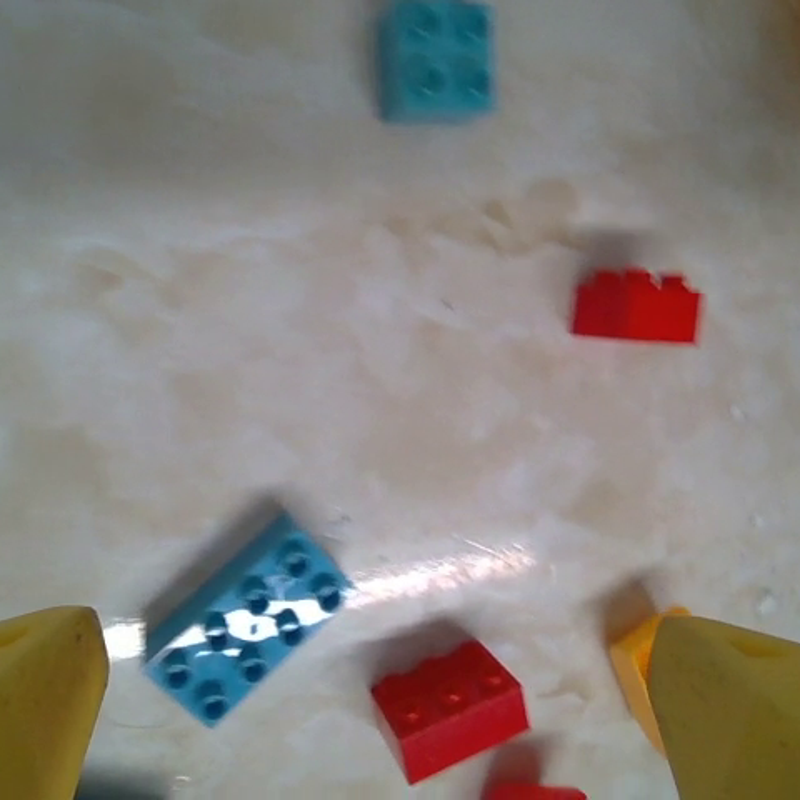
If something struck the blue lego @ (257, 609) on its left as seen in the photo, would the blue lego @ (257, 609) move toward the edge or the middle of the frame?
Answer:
the middle
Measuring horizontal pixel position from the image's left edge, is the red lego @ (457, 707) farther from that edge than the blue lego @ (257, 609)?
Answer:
yes
